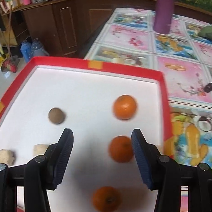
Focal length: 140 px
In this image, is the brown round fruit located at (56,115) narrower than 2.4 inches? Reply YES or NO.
YES.
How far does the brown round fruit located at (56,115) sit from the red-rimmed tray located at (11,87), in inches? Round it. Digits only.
4
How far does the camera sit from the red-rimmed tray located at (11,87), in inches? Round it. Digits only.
8
